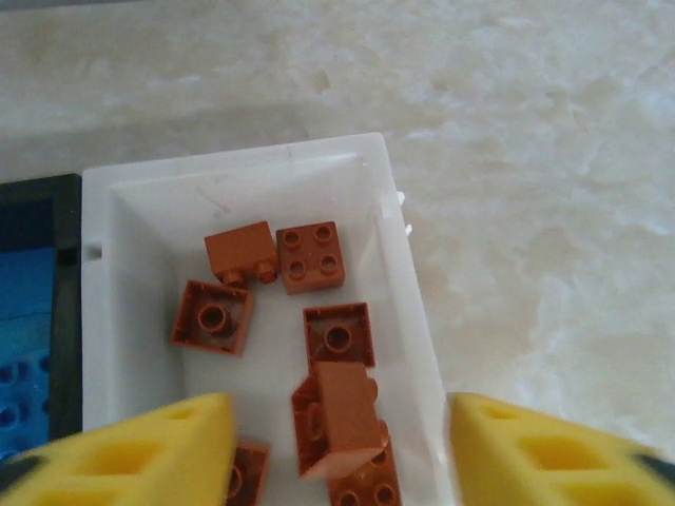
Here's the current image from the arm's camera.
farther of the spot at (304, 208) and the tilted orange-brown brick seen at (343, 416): The spot at (304, 208).
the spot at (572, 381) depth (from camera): 222 millimeters.
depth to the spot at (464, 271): 237 millimeters.
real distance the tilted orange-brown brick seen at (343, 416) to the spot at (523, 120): 237 millimeters.
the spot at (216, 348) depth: 199 millimeters.
